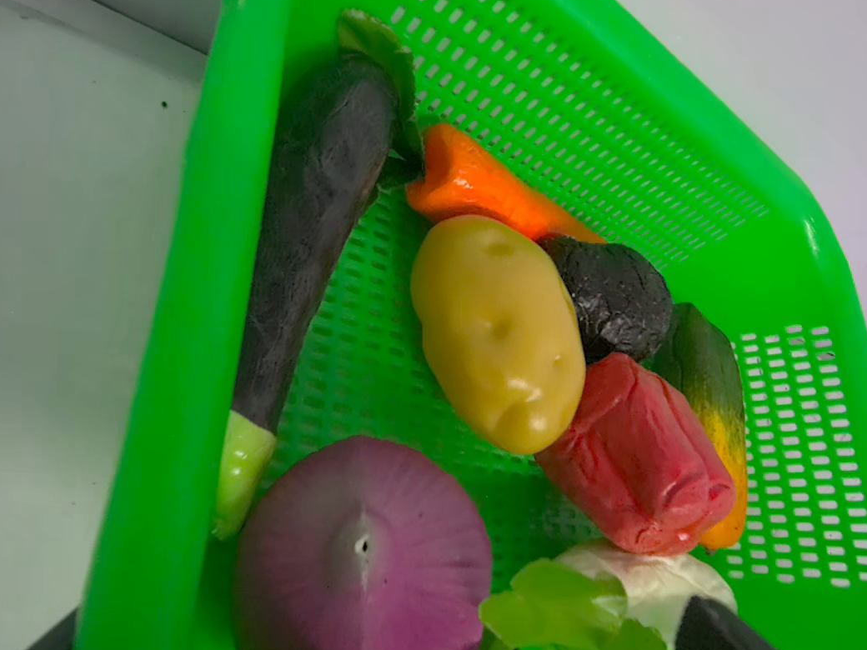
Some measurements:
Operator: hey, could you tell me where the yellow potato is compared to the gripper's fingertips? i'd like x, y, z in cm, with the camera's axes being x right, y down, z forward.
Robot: (3.5, -4.4, 12.3)
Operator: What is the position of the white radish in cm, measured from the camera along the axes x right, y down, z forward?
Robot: (10.7, 10.6, 23.7)
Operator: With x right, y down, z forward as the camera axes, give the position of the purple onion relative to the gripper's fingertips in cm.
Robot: (-0.9, 0.9, 4.0)
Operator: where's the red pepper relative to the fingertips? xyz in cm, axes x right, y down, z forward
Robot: (9.6, 0.7, 14.2)
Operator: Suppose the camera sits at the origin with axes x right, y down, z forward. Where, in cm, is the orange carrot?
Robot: (2.7, -5.2, 23.9)
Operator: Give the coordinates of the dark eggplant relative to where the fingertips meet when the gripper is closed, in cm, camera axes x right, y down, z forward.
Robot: (-2.7, -7.5, 7.7)
